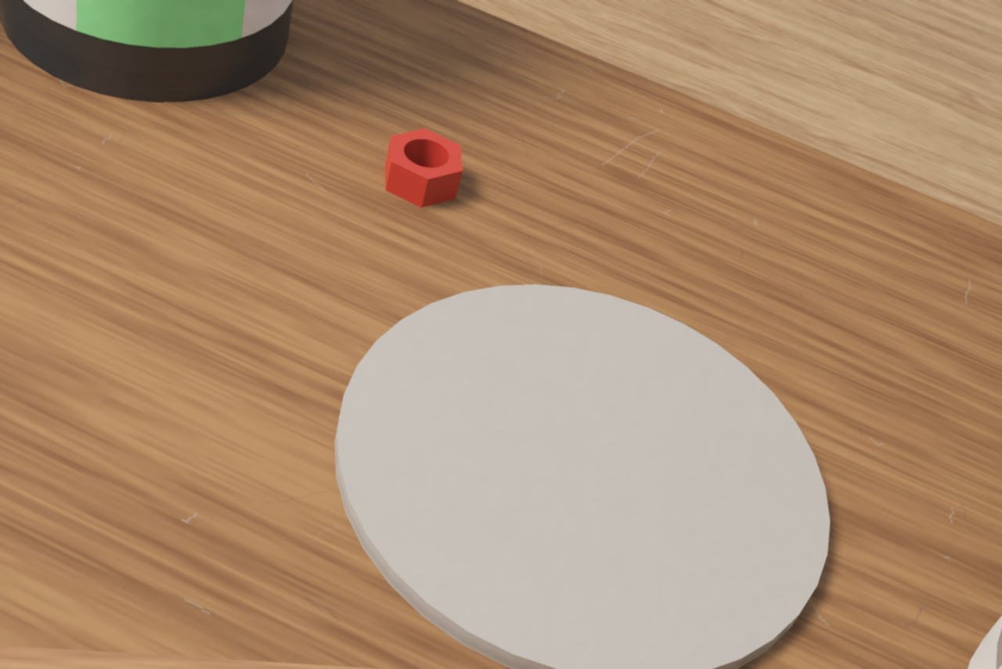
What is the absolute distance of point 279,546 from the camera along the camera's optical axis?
24.4cm

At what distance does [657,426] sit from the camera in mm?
279

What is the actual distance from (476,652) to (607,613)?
24 millimetres

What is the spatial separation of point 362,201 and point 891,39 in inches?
66.08

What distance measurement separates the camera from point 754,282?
324 mm

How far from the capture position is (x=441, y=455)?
0.261m

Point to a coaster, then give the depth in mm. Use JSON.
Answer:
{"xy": [580, 483], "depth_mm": 264}

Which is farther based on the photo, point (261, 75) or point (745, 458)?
point (261, 75)

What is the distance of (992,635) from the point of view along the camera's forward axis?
0.801ft

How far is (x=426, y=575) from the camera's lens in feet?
0.793

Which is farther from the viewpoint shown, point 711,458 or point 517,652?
point 711,458

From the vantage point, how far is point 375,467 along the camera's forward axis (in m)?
0.256

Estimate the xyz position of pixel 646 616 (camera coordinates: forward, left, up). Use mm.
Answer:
(246, -25, -49)

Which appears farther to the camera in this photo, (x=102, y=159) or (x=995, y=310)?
(x=995, y=310)

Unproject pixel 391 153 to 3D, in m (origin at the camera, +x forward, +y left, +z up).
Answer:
(0.315, 0.024, 0.040)

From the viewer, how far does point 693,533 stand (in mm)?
261

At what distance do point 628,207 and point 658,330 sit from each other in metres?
0.046
